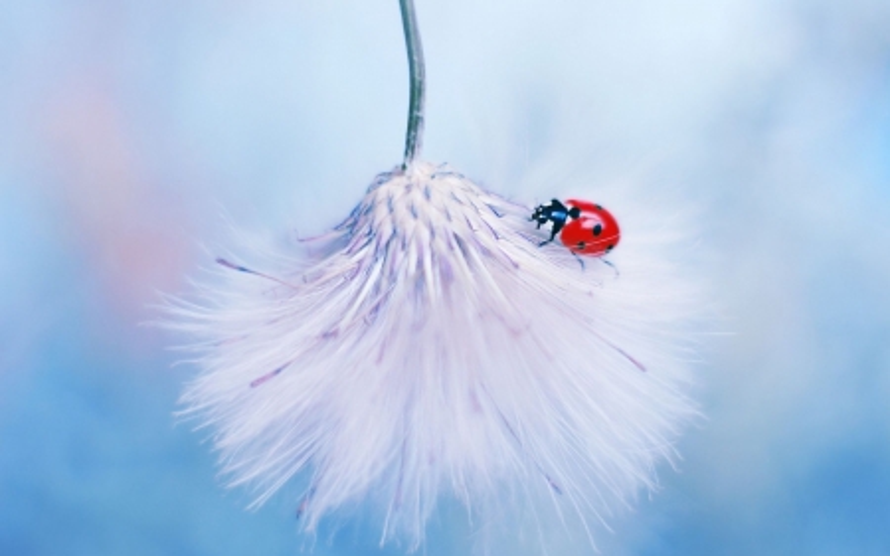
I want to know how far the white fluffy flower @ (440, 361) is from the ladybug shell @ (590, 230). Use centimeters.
That's roughly 1.6 cm.
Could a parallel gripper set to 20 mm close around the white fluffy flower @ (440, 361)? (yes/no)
No.
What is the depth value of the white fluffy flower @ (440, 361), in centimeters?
Somewhere near 9.1 cm.
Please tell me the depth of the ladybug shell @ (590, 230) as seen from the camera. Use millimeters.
It's about 95 mm away.
